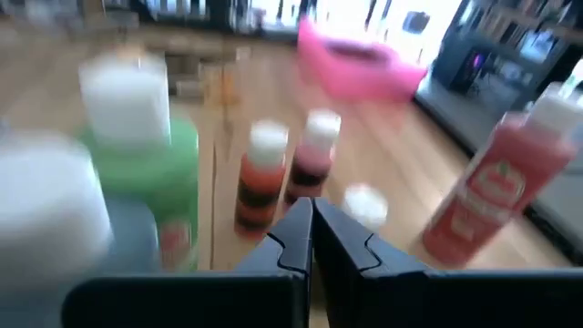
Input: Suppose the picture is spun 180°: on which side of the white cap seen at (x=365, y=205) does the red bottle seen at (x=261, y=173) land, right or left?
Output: right
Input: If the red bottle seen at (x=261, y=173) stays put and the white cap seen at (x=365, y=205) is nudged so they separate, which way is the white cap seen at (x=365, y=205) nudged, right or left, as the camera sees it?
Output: right
